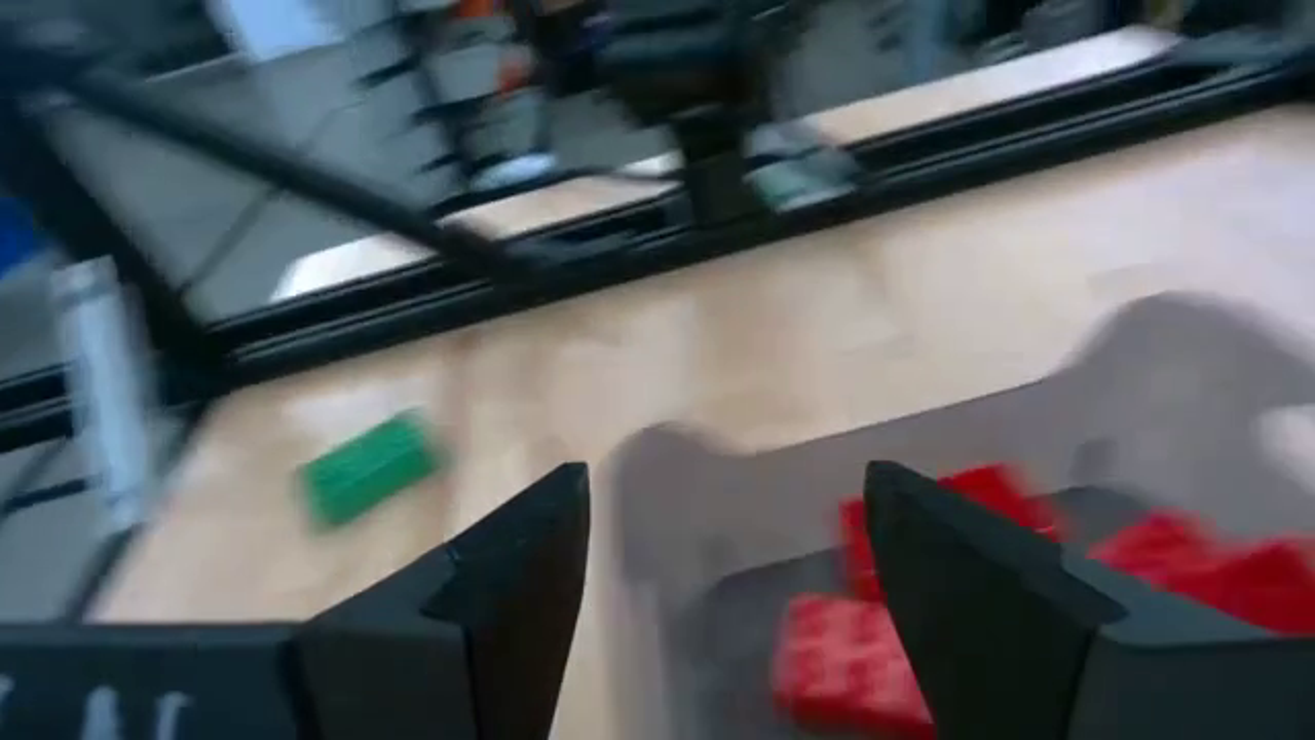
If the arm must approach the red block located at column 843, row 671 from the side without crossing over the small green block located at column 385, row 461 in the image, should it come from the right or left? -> right
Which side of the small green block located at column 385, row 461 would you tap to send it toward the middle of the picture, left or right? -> left
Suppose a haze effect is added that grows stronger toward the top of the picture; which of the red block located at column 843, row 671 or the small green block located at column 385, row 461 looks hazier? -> the small green block
